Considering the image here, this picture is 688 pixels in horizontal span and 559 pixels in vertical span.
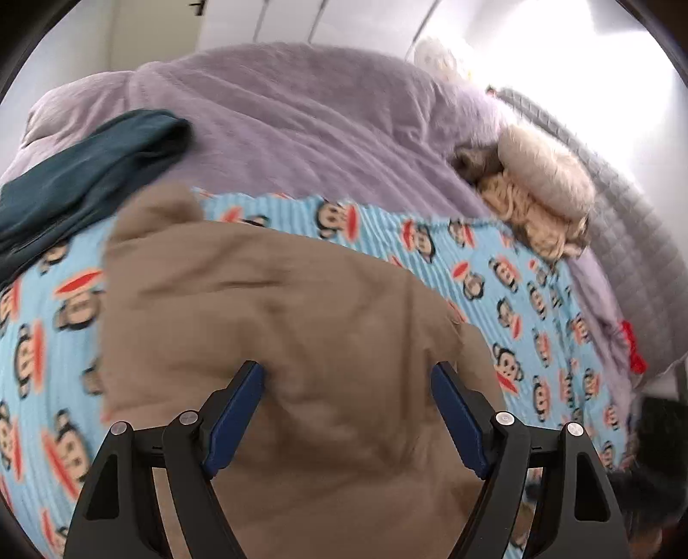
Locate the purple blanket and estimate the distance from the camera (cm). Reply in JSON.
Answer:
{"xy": [301, 116], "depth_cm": 50.1}

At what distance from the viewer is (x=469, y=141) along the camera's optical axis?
26.42 inches

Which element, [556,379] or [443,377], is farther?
[556,379]

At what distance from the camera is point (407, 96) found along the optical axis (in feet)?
1.897

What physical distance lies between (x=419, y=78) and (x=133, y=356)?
0.871m

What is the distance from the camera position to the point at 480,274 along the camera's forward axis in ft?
1.467

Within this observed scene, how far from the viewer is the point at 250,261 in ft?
0.448

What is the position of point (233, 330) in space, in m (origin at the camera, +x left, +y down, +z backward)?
(0.053, 0.017, -0.118)

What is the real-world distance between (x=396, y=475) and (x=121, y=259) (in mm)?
198

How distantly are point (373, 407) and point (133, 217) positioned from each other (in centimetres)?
18.4

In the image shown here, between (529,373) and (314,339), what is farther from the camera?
(529,373)

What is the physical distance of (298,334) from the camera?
11.5 cm

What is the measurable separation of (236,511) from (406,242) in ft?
1.302

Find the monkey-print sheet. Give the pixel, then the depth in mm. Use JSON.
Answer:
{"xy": [538, 275], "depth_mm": 522}

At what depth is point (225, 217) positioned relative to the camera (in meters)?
0.296

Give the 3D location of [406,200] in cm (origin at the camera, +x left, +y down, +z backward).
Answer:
(-11.8, -18.4, -48.8)

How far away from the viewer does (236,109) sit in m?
0.451

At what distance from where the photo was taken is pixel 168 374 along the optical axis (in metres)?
0.097

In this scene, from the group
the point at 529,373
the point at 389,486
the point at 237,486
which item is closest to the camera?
the point at 237,486
